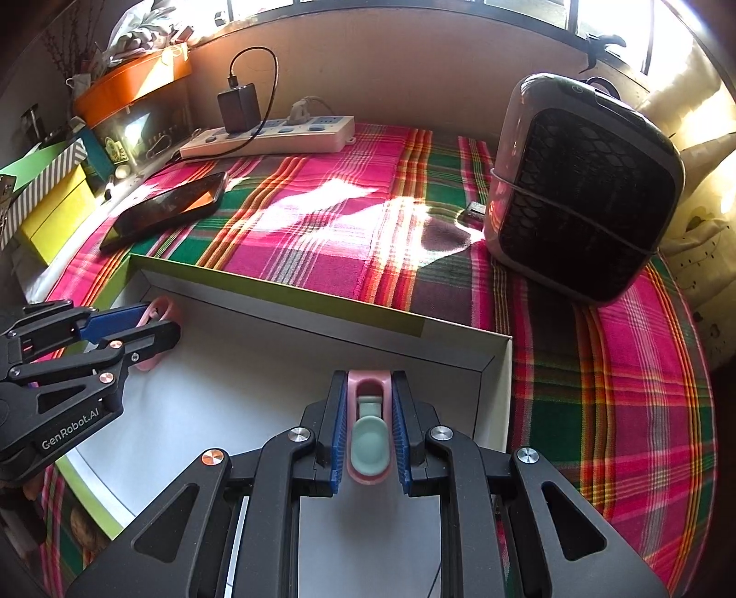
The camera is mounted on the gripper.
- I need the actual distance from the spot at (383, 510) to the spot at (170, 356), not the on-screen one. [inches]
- 5.6 inches.
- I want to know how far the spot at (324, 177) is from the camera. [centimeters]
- 24.5 centimeters.
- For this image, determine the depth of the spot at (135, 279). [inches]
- 6.2 inches.
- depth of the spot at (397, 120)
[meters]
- 0.364 meters.
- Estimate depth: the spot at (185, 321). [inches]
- 6.0 inches.
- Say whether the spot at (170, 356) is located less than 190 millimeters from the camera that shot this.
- Yep.
